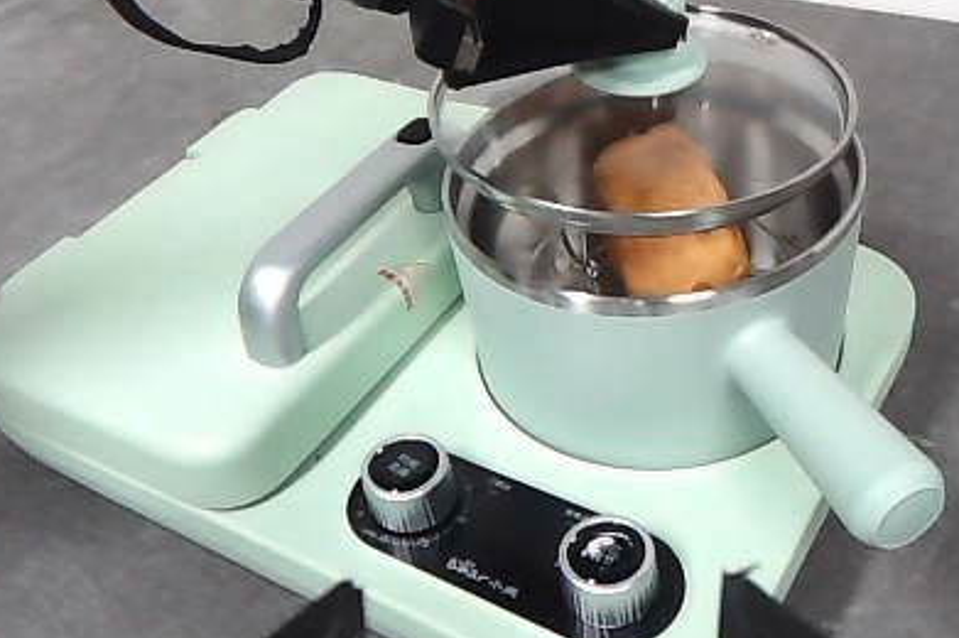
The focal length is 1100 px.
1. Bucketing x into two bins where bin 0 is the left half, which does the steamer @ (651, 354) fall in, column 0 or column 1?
Column 1
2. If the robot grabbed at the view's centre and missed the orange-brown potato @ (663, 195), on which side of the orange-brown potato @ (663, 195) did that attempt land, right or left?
Left
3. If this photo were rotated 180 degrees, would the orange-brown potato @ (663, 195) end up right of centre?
No
